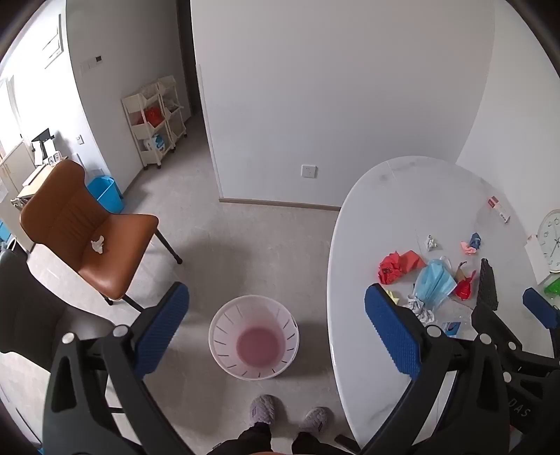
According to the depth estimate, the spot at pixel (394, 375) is 0.28 m from the camera.
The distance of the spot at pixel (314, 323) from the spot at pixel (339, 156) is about 0.97 m.
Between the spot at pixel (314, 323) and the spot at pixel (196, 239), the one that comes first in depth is the spot at pixel (314, 323).
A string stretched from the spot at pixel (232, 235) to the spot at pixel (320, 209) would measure 0.67 m.
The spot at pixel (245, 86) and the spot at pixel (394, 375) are 1.24 m apart.
